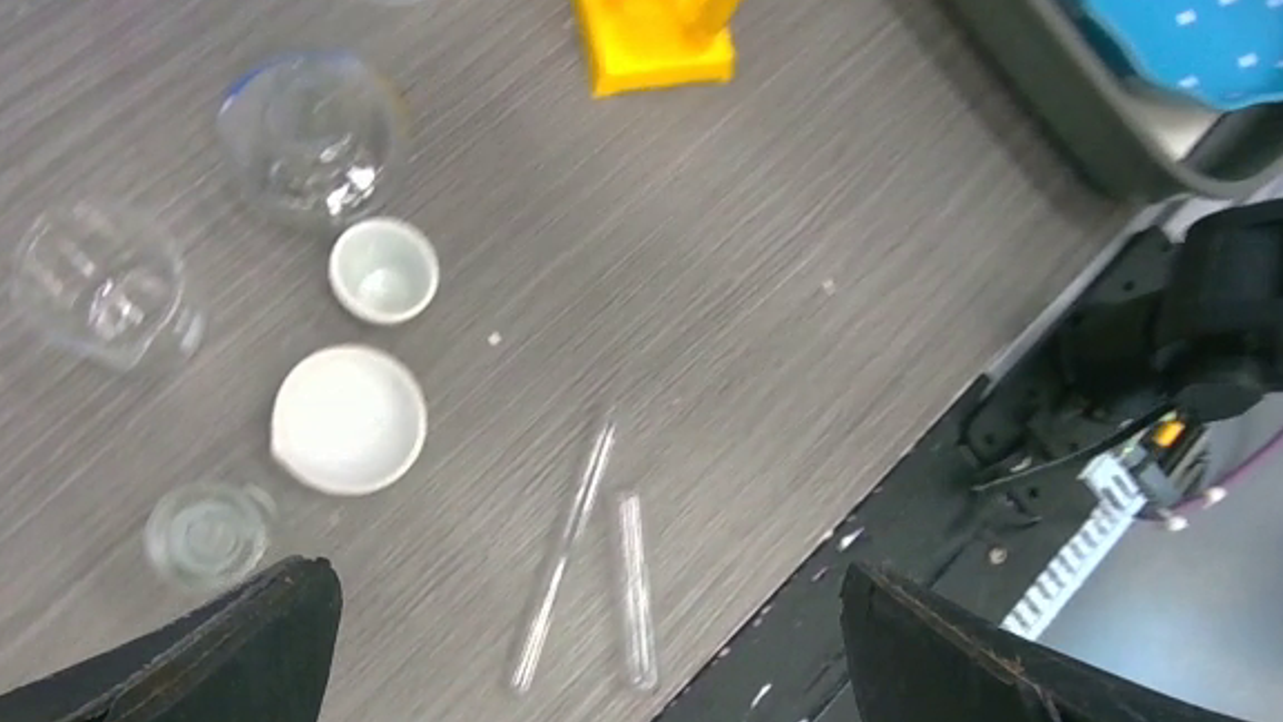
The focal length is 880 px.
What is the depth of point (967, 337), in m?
0.497
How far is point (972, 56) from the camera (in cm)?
51.5
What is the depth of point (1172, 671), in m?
0.512
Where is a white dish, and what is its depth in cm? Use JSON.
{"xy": [350, 408], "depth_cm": 39.0}
